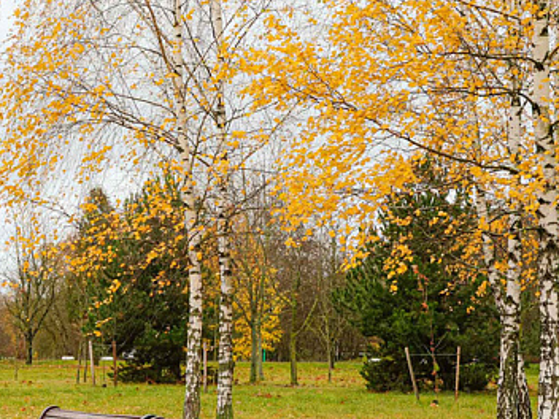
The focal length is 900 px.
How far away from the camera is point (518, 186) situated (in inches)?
347

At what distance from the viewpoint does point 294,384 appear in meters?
27.5

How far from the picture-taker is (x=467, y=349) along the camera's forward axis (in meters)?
23.0

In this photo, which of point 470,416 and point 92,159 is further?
point 470,416

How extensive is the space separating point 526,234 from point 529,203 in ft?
13.0

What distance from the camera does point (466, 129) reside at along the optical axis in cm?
1142

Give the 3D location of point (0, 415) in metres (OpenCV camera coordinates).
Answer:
(-5.09, 3.76, 15.80)

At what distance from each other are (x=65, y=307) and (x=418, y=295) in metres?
24.0

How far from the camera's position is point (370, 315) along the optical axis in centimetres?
2331

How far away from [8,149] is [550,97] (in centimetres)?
666

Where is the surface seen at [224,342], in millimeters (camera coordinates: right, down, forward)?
(-851, 2061, 13855)

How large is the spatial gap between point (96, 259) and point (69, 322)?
31.3 metres

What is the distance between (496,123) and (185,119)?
4.68m

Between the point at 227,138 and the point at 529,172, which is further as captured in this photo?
the point at 227,138

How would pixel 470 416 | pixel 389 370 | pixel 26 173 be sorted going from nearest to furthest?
pixel 26 173 → pixel 470 416 → pixel 389 370

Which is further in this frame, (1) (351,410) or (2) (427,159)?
(1) (351,410)

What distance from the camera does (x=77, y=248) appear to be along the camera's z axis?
490 inches

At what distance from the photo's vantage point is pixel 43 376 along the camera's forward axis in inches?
1171

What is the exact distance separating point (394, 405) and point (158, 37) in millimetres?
10473

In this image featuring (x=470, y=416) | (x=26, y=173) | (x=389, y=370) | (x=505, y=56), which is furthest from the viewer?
(x=389, y=370)

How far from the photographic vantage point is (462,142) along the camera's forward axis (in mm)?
11334

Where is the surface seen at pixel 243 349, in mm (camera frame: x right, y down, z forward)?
(-1307, 5141, 32650)

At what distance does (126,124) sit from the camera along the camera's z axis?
40.1 feet
